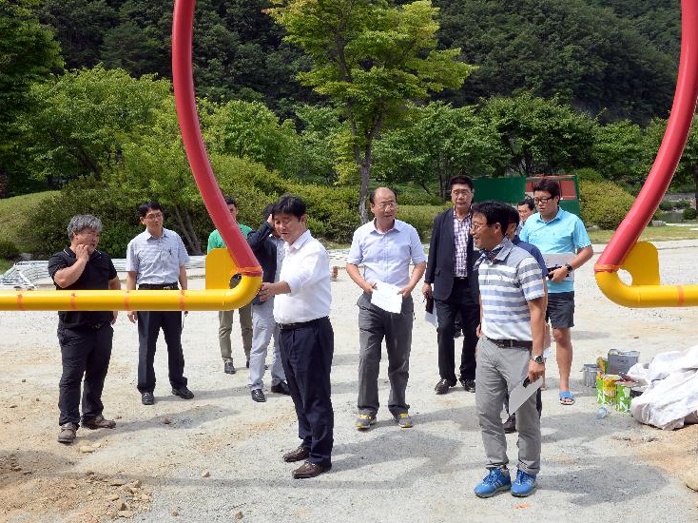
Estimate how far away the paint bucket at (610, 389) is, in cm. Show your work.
Opposite edges: (609, 374), (609, 405)
Actual size ≈ 26.9 cm
Apparent size = 405 - 374 = 31 px
Focal length ≈ 700 px
Depth = focal length × actual size / apparent size = 700 × 26.9 / 31 = 607.4 cm
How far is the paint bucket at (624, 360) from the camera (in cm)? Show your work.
Opposite edges: (605, 360), (638, 360)
Actual size ≈ 30.8 cm
Apparent size = 638 - 605 = 33 px
Depth = focal length × actual size / apparent size = 700 × 30.8 / 33 = 653.3 cm
